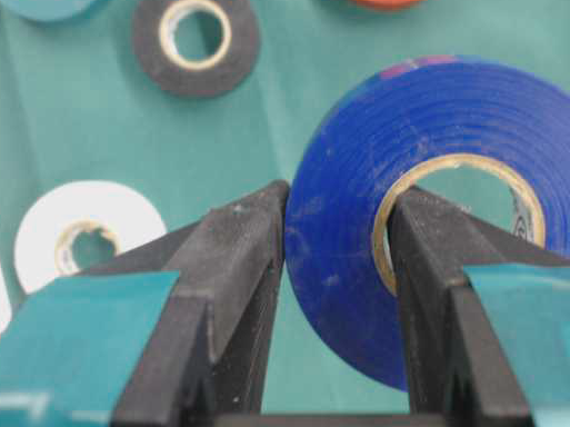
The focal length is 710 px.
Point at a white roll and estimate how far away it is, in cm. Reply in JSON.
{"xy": [78, 207], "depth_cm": 37.3}
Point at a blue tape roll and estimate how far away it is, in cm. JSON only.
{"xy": [426, 109], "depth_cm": 14.0}
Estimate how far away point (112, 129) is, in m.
0.391
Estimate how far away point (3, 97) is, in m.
0.390
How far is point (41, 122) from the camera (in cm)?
39.1
